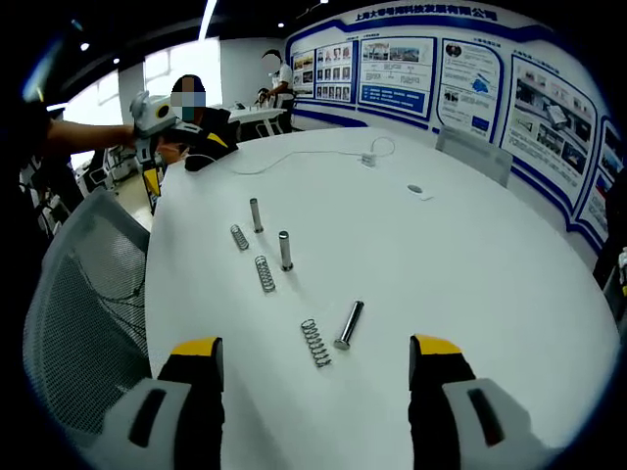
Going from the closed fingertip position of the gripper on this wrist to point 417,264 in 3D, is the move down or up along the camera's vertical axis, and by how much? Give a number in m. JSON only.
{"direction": "up", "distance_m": 0.029}

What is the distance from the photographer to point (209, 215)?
1.208ft

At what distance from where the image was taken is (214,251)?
0.970 ft

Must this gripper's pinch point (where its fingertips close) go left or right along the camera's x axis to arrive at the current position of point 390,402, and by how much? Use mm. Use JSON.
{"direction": "right", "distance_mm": 66}

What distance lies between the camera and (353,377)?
0.552 feet

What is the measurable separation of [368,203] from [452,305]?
256 mm

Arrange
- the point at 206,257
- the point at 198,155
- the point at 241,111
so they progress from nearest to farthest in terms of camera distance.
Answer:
1. the point at 206,257
2. the point at 198,155
3. the point at 241,111

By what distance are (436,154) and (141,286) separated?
1129 mm

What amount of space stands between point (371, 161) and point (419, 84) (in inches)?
82.05

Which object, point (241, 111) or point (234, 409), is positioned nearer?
point (234, 409)

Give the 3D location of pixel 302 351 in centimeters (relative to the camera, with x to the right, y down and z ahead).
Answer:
(-1.5, 11.1, 19.0)

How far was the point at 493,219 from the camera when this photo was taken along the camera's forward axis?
39.2cm

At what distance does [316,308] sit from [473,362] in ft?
0.69

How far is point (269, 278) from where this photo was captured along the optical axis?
0.25m

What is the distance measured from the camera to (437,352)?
0.08 meters

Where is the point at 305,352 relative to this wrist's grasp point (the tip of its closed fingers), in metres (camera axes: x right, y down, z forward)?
(-0.016, 0.050, 0.063)

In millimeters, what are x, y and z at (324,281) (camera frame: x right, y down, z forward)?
(10, 49, 259)

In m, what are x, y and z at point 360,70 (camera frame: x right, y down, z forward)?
(0.609, -2.445, 2.125)

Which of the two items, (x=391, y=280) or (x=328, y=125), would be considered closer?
(x=391, y=280)

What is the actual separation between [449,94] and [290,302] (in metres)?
2.38

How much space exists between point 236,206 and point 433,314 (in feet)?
1.28

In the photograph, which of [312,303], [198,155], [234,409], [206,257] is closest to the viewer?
[234,409]

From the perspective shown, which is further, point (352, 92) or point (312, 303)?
point (352, 92)

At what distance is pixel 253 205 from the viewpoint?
29.7cm

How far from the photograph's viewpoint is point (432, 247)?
309 mm

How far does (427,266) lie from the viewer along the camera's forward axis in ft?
0.91

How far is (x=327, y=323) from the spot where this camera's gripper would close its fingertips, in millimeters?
94
